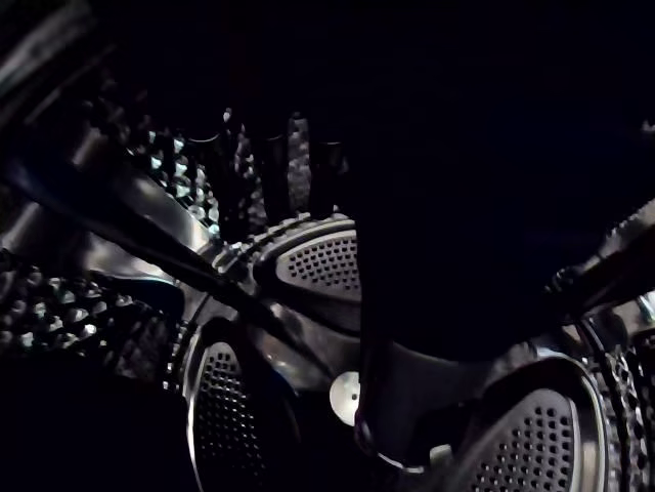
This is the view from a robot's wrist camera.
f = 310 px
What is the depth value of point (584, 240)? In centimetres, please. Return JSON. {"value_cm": 9.7}
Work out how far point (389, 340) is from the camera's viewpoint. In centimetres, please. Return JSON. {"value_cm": 15.3}
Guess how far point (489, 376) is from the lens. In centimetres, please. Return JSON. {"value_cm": 14.9}
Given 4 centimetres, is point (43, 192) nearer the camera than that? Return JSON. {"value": false}
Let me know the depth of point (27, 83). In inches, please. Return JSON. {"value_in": 3.4}
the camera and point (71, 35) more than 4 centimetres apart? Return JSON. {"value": true}
